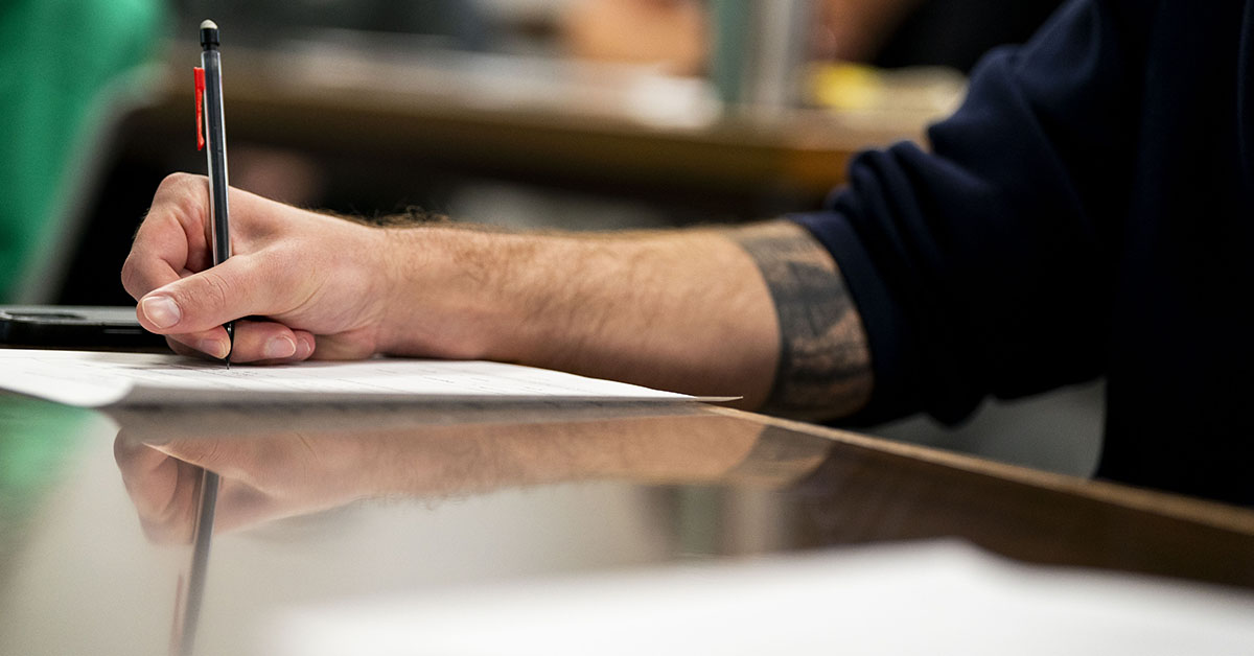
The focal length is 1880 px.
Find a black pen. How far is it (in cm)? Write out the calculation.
Pixel: (215, 145)
Endpoints: (206, 20), (228, 367)
Size in the image = √((228 - 206)² + (367 - 20)²) = 348 px
True size ≈ 14.5 cm
Distance = focal length × true size / size in the image = 1880 × 14.5 / 348 = 78.3 cm
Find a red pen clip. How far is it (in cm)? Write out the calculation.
Pixel: (200, 108)
Endpoints: (199, 67), (200, 149)
Size in the image = √((200 - 199)² + (149 - 67)²) = 82 px
True size ≈ 3.4 cm
Distance = focal length × true size / size in the image = 1880 × 3.4 / 82 = 78.0 cm
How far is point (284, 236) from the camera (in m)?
0.821
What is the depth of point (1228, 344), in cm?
97.4
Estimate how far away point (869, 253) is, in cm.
110.1
